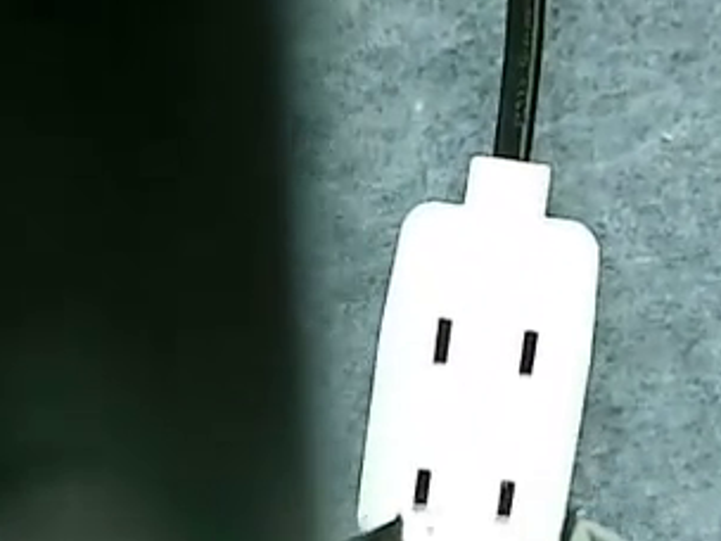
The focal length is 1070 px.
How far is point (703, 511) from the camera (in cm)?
17.1
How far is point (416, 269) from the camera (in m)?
0.146
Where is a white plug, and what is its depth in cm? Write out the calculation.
Position in the image: (485, 354)
Endpoints: (363, 462), (568, 487)
Size in the image = √((568 − 363)² + (487 − 462)²) = 207 px
True size ≈ 2.9 cm
Distance = focal length × true size ÷ size in the image = 1070 × 2.9 ÷ 207 = 15.0 cm
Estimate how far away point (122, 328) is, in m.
0.169
